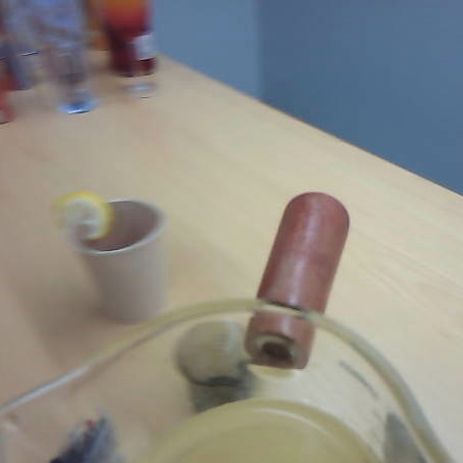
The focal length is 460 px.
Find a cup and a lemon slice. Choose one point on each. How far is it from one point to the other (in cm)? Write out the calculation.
Cup: at (124, 260), depth ≈ 36.4 cm
Lemon slice: at (83, 213), depth ≈ 38.5 cm
Offset in the image plane ≈ 5.7 cm
Depth offset = 38.5 − 36.4 = 2.1 cm
Straight-line distance = √(offset in the image plane² + depth offset²) = √(5.7² + 2.1²) = 6.1 cm
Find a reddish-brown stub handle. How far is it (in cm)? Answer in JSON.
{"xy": [267, 338], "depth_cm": 6.7}
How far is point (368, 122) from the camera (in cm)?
214.7
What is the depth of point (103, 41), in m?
0.927
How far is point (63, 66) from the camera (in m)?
0.730
